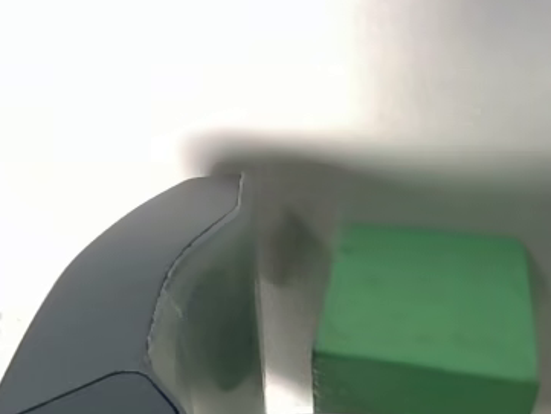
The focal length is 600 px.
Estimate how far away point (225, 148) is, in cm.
13.7
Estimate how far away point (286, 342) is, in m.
0.172
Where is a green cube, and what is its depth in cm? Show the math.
Pixel: (426, 342)
Edge pixels: (321, 320), (535, 341)
Apparent span = sqrt((535 - 321)^2 + (341 - 320)^2) = 215 px
True span: about 3.9 cm
Depth = focal length * true span / apparent span = 600 * 3.9 / 215 = 10.9 cm
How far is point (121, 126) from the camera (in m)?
0.141
